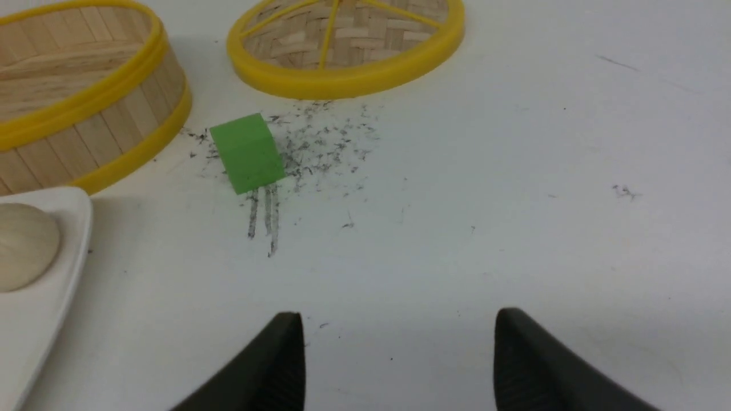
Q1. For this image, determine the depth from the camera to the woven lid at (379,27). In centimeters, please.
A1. around 44.0 centimeters

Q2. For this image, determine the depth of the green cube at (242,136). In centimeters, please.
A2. around 33.1 centimeters

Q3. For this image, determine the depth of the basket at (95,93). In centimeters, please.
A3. around 33.8 centimeters

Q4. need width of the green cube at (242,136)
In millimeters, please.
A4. around 34 millimeters

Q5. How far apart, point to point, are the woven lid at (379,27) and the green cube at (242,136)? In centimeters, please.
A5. around 17.7 centimeters

